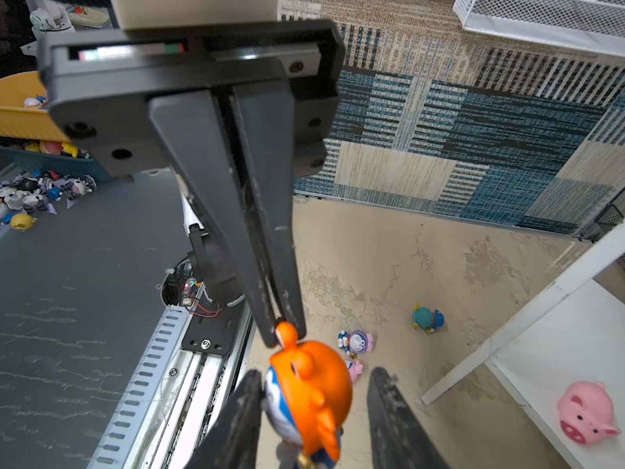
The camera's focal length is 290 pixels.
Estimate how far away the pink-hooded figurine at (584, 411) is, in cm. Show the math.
Physical size ~ 4.1 cm
Edge pixels: (560, 419), (612, 404)
Size in pixels = sqrt((612 - 560)**2 + (419 - 404)**2) = 54 px
Depth = focal length * physical size / size in pixels = 290 * 4.1 / 54 = 22.0 cm
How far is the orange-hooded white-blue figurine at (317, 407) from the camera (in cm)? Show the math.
Physical size ~ 2.4 cm
Edge pixels: (265, 397), (347, 414)
Size in pixels = sqrt((347 - 265)**2 + (414 - 397)**2) = 84 px
Depth = focal length * physical size / size in pixels = 290 * 2.4 / 84 = 8.3 cm
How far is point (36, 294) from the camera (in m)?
0.446
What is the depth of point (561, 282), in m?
0.198
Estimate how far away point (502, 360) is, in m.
0.277
